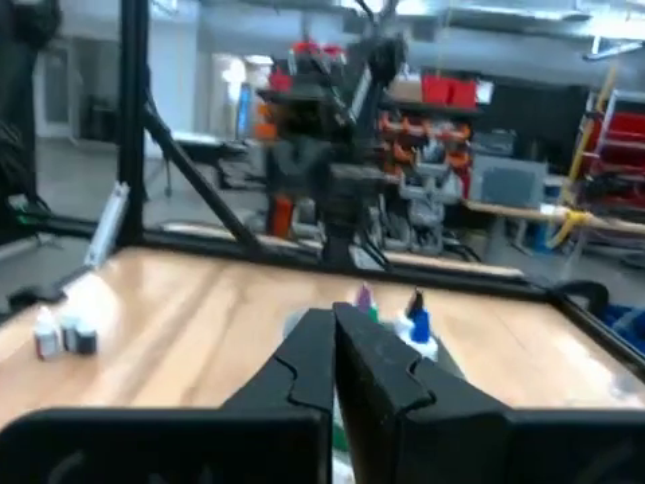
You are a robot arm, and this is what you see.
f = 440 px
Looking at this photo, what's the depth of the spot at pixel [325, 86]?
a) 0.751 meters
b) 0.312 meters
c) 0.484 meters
c)
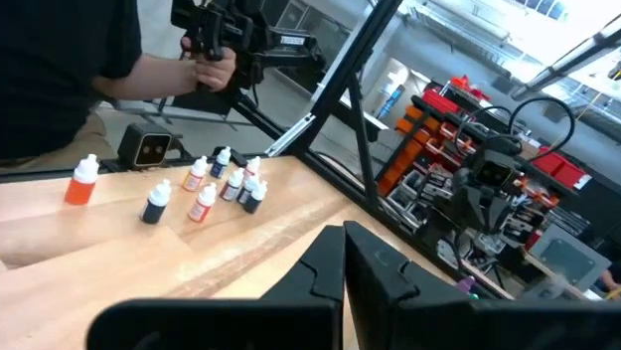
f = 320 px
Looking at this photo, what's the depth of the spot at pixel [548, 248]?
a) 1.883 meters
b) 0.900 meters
a)
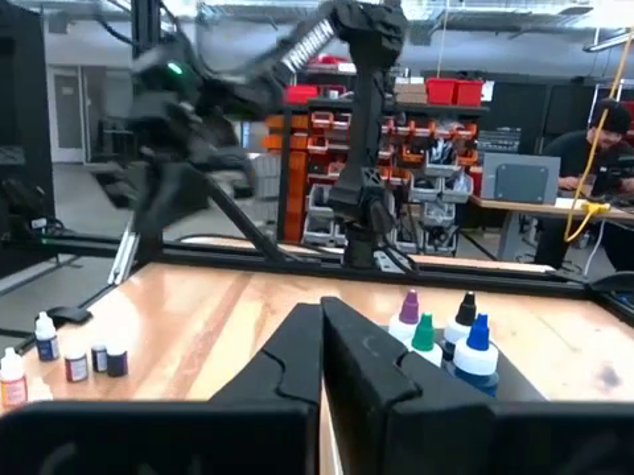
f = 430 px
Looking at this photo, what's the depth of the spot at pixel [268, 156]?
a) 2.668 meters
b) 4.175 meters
a)
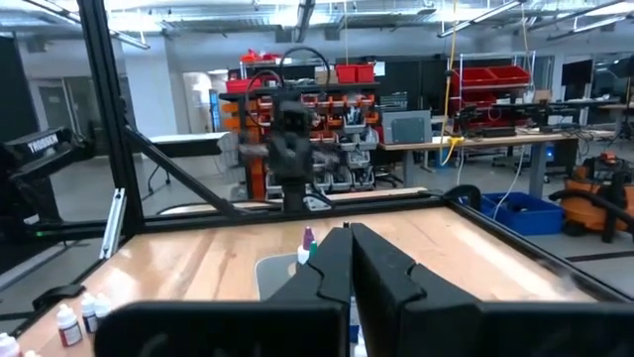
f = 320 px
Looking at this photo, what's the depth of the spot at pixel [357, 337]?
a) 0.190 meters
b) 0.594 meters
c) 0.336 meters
c)
